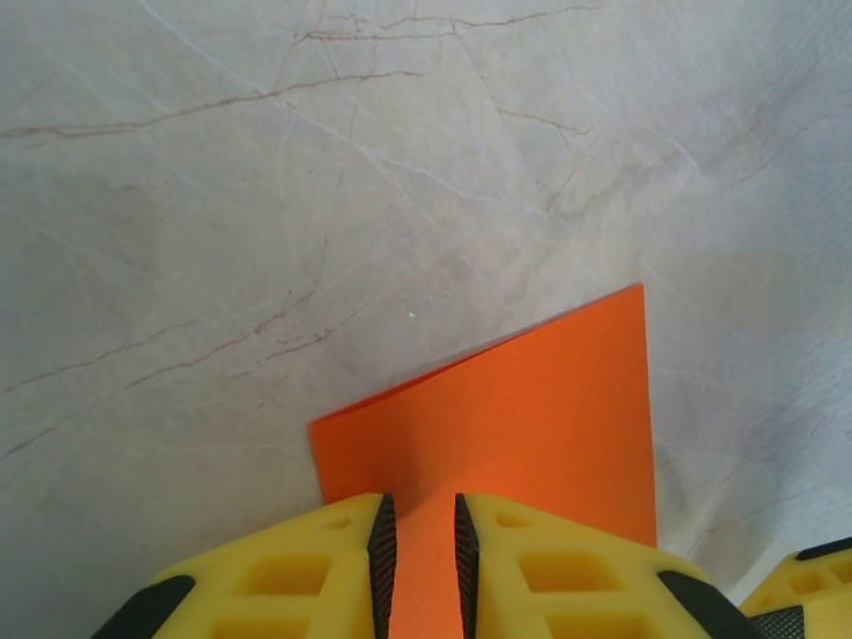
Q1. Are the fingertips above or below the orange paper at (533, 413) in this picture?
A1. Below

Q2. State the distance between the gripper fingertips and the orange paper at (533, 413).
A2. Approx. 1.4 inches

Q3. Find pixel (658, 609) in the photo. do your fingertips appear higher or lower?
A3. Higher

